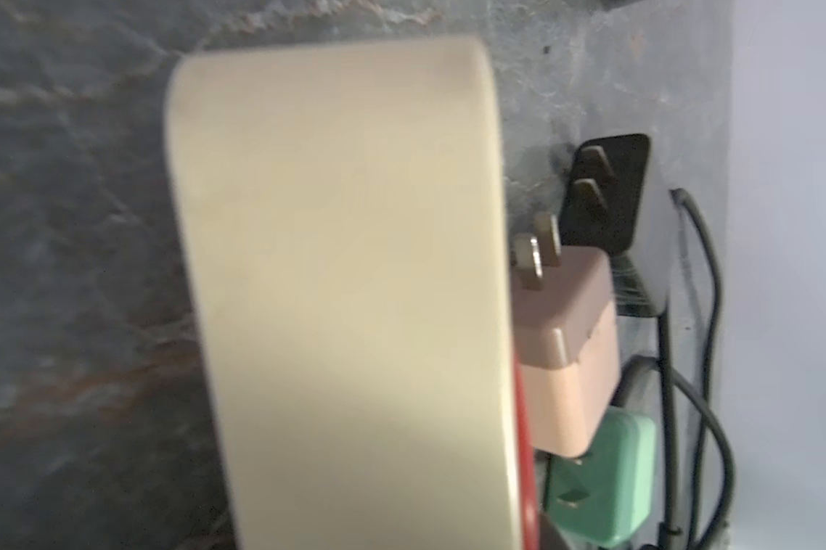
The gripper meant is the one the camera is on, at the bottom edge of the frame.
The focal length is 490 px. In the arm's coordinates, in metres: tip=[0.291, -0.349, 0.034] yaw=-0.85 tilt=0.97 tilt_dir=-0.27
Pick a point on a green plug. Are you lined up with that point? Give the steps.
Green plug: pixel (596, 485)
Spot straight below the gripper: (364, 519)
Gap right in the picture ≈ 0.090 m
Gap up in the picture ≈ -0.018 m (measured parallel to the ground, though from here the point appears above the landing spot)
Picture right, in the arm's axes = (cos(yaw), sin(yaw)) = (cos(-0.85), sin(-0.85)) = (0.660, -0.751)
Picture up, in the arm's axes = (-sin(yaw), cos(yaw)) = (0.751, 0.660)
Move = gap right × picture right + gap up × picture up = 0.090 × (0.660, -0.751) + (-0.018) × (0.751, 0.660) = (0.046, -0.079) m
New position = tip + move = (0.291, -0.349) + (0.046, -0.079) = (0.337, -0.428) m
Length of the move = √(0.046² + (-0.079)²) = 0.091 m
Lined up (within 0.02 m)? 0.091 ≥ 0.02, so no
